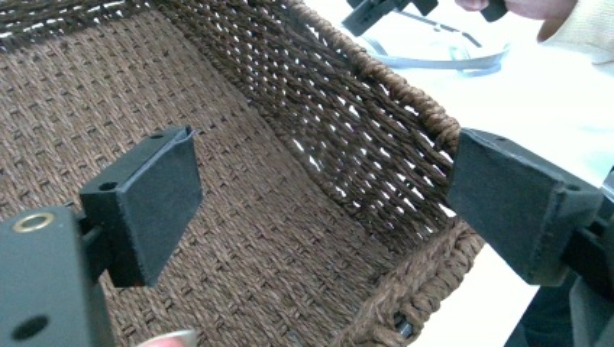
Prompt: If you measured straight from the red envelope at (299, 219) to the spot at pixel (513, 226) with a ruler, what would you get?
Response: I'd need a view that shows the red envelope, and this one doesn't.

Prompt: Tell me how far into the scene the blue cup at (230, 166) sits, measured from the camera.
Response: I can't spot any blue cup.

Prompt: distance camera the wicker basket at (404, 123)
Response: around 16.2 cm

